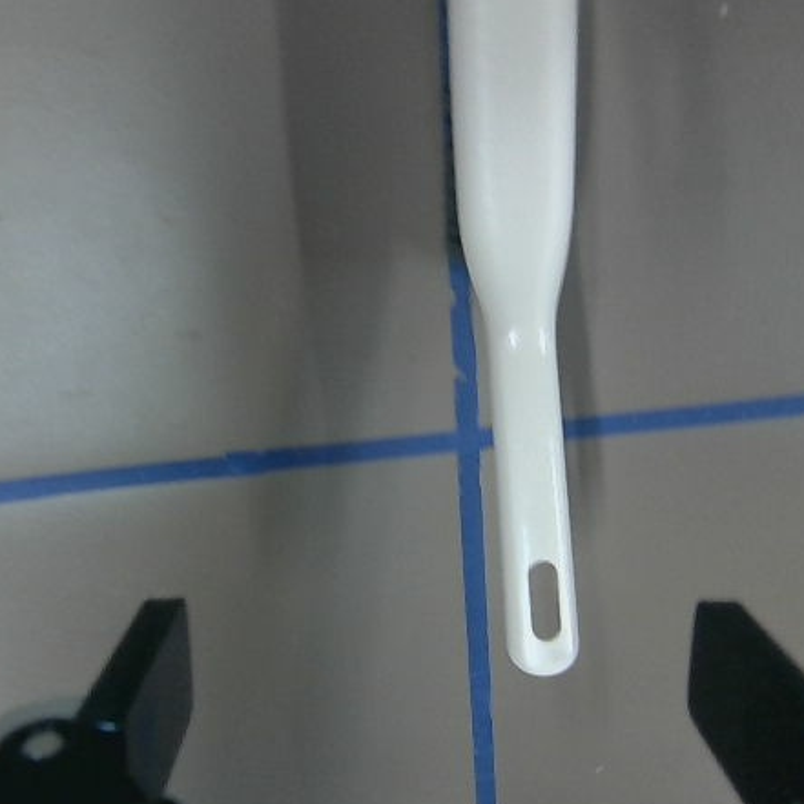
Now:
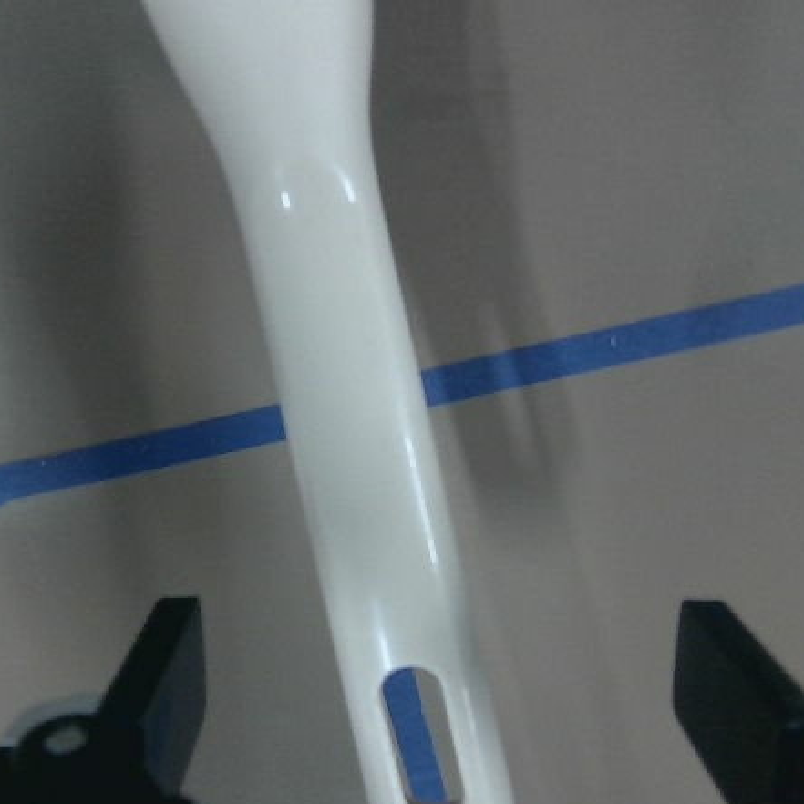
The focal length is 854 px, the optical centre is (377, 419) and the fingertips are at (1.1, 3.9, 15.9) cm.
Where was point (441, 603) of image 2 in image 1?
[560, 533]
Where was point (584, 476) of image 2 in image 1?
[607, 497]
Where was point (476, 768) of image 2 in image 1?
[567, 615]
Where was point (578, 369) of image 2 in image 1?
[612, 433]
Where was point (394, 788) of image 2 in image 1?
[527, 619]
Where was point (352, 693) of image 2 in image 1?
[508, 573]
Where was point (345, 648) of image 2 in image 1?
[512, 546]
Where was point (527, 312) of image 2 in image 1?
[588, 398]
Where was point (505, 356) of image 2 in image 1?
[573, 422]
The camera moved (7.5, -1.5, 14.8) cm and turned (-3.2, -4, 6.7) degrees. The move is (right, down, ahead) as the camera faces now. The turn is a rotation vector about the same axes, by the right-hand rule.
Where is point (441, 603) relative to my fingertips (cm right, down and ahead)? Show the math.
In image 1: (560, 533)
Lens distortion: small
Corrected for the turn = (560, 533) rotated by (3.2, 4, -6.7) degrees = (632, 461)
Parallax in x = 632 - 441 = 191 px
Pixels from centre = 632 - 377 = 255 px
Depth = (focal length * move right - pixels from centre * move ahead) / parallax = (854 * 7.5 - 255 * 14.8) / 191 = (6405 - 3774) / 191 = 2631 / 191 = 13.8 cm
Right of the camera = (x - centre x) * depth / focal length = (441 - 377) * 13.8 / 854 = 1.0 cm
Down from the camera = (y - centre y) * depth / focal length = (603 - 419) * 13.8 / 854 = 3.0 cm
From the fingertips = (right, down, depth) - fingertips = (1.0, 3.0, 13.8) - (1.1, 3.9, 15.9) = (-0.1, -0.9, -2.1) cm
Between the fingers? maybe
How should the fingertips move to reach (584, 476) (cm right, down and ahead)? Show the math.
In image 1: (607, 497)
Lens distortion: small
Corrected for the turn = (607, 497) rotated by (3.2, 4, -6.7) degrees = (676, 419)
Parallax in x = 676 - 584 = 92 px
Pixels from centre = 676 - 377 = 299 px
Depth = (focal length * move right - pixels from centre * move ahead) / parallax = (854 * 7.5 - 299 * 14.8) / 92 = (6405 - 4425.2) / 92 = 1979.8 / 92 = 21.5 cm
Right of the camera = (x - centre x) * depth / focal length = (584 - 377) * 21.5 / 854 = 5.2 cm
Down from the camera = (y - centre y) * depth / focal length = (476 - 419) * 21.5 / 854 = 1.4 cm
From the fingertips = (right, down, depth) - fingertips = (5.2, 1.4, 21.5) - (1.1, 3.9, 15.9) = (4.1, -2.5, 5.6) cm
Between the fingers? no
